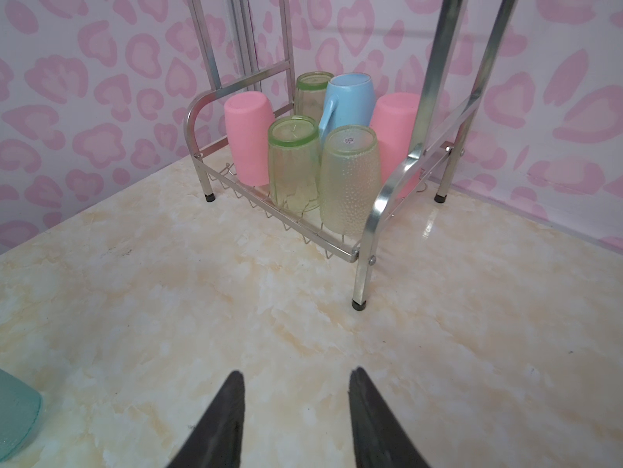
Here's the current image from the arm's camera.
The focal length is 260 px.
Q1. Do the fingers need to come up or go down in the wrist cam's view to aim at the pink cup at <248, 109>?
A1. up

Q2. From the wrist cam's point of view, where is the light-blue mug at <349, 94> relative to the gripper's aim, horizontally and vertically, in cm? Use signs: + is right and down.
A2. (7.7, -8.7)

Q3. In the left-right direction, how far is the pink cup at <248, 109> from the fingers, in cm? Positive means right.
A3. -5.4

Q4. Would a 22 cm advance of the TCP along its approach vector fall short of the light-blue mug at <349, 94>? Write 1 for yes and 0 for no.
A4. 1

Q5. Is the pink cup at <248, 109> beyond where the jaws end up after a 70 cm advance along their pointing direction? Write 1 for yes and 0 for no.
A5. 0

